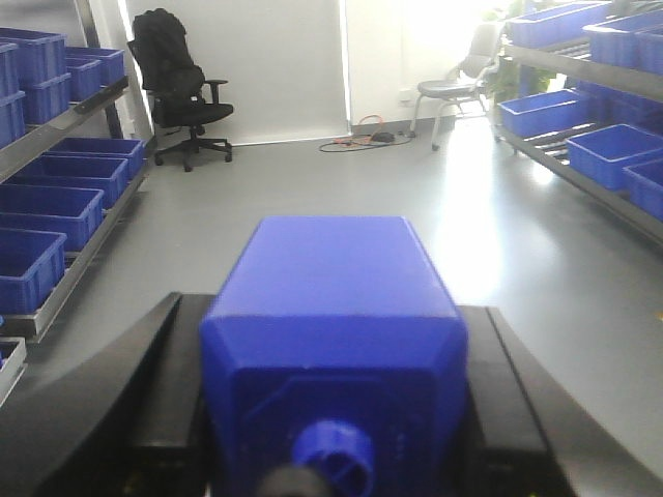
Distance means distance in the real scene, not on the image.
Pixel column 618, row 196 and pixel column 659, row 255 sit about 1.0 ft from each other.
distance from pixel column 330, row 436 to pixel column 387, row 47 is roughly 12.9 ft
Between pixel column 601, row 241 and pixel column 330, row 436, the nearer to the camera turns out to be pixel column 330, row 436.
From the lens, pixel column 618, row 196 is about 7.2 ft away.
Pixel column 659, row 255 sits 6.6 ft from the camera.
